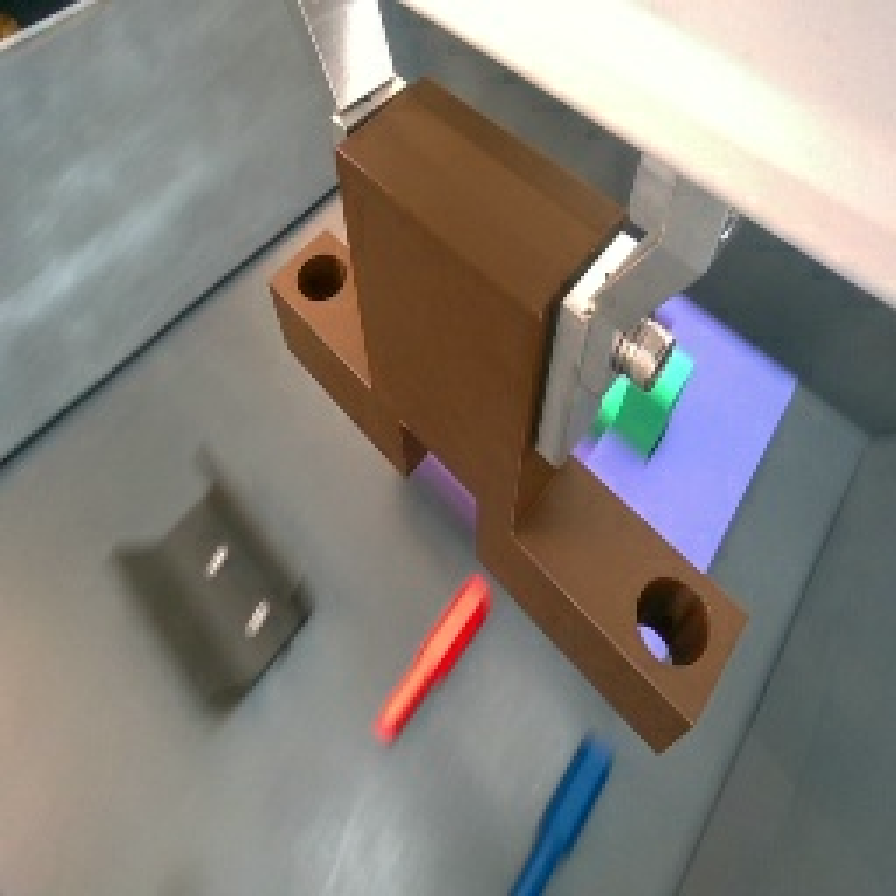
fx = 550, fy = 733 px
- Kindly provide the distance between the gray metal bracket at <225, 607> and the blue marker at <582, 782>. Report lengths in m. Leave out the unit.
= 0.268
